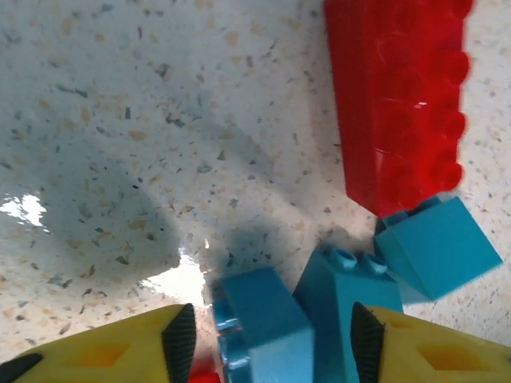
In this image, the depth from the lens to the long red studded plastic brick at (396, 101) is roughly 8.7 centimetres.
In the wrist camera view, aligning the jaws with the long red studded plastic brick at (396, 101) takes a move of 3.2 centimetres to the right and 5.7 centimetres up.
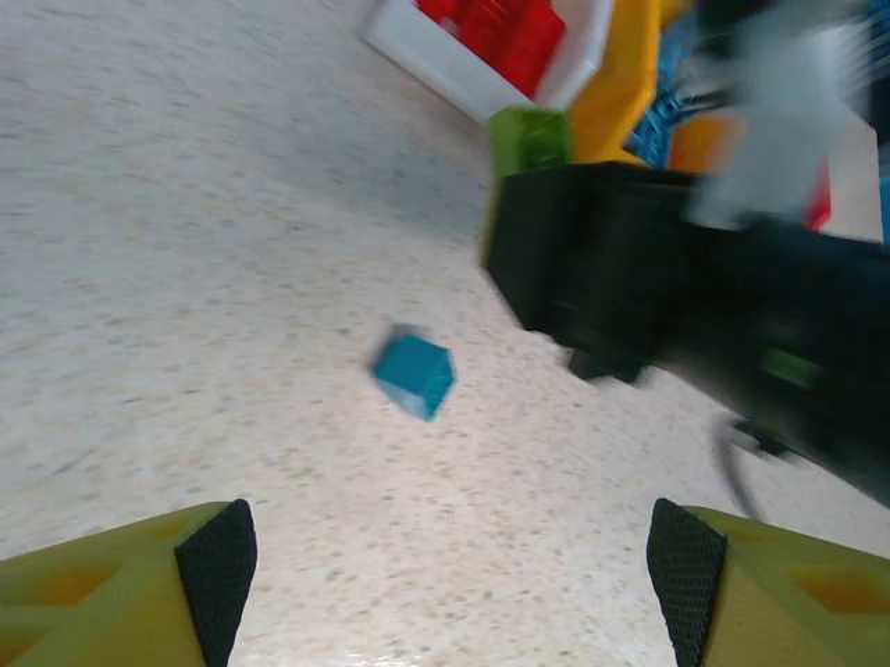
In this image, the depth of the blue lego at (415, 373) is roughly 28.4 centimetres.
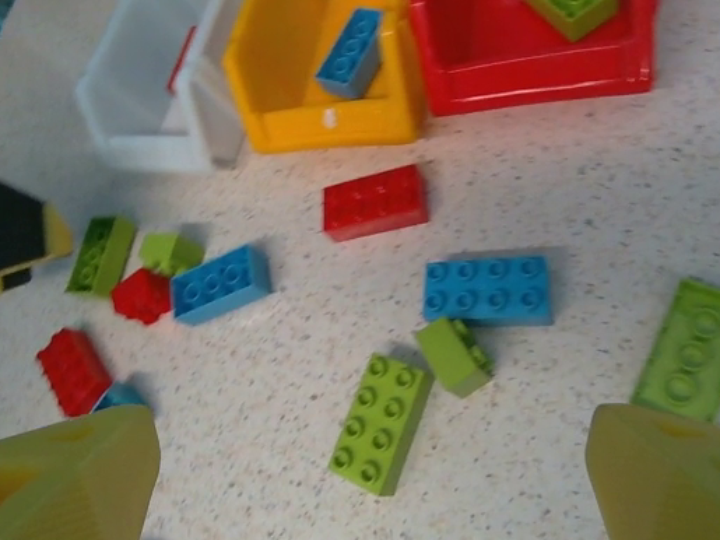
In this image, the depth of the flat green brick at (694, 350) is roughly 23.9 centimetres.
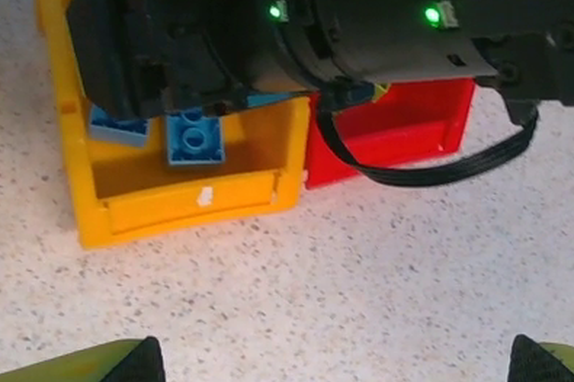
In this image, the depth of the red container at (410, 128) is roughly 36.6 centimetres.
